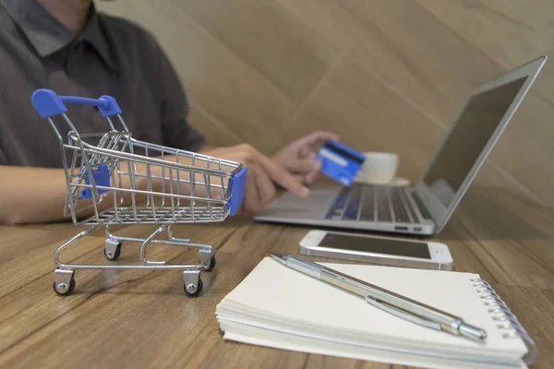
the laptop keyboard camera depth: 0.654 m
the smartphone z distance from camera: 0.505 m
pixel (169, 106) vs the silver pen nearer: the silver pen
